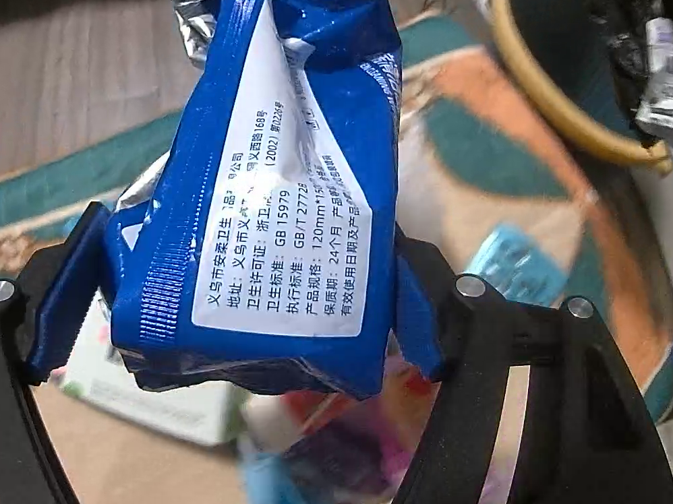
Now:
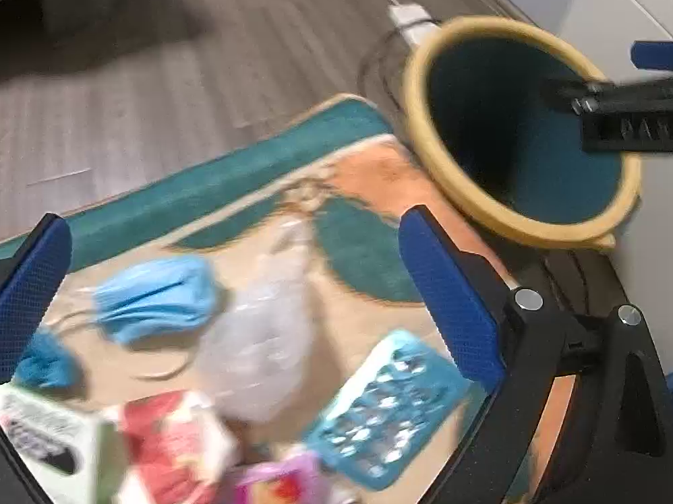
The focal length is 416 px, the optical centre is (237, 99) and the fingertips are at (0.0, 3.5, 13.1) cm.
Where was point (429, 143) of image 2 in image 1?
[521, 51]
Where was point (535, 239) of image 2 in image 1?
[610, 153]
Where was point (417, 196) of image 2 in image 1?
[510, 104]
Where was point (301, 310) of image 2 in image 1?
[417, 198]
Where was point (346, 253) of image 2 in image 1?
[454, 147]
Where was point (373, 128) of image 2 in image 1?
[467, 41]
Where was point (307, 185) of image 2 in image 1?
[417, 83]
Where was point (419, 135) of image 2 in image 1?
[509, 48]
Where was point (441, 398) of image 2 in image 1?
[545, 288]
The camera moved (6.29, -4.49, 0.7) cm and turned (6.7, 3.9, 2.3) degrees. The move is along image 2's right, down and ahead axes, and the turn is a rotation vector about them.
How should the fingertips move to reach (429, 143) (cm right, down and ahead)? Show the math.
Same point in image 1: (521, 51)
Lens distortion: too large to triangulate
Depth by eye ~ 28.5 cm
Right of the camera ~ 14.2 cm
Down from the camera ~ 3.2 cm
Offset = (right, down, depth) - fingertips = (14.2, 3.2, 28.5) - (0.0, 3.5, 13.1) = (14.2, -0.3, 15.4) cm
Between the fingers? no
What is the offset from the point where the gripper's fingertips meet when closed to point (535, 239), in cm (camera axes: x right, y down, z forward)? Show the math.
Same point in image 1: (610, 153)
Lens distortion: too large to triangulate
Depth by eye ~ 22.4 cm
Right of the camera ~ 20.8 cm
Down from the camera ~ 9.8 cm
Offset = (right, down, depth) - fingertips = (20.8, 9.8, 22.4) - (0.0, 3.5, 13.1) = (20.8, 6.3, 9.3) cm
Between the fingers? no
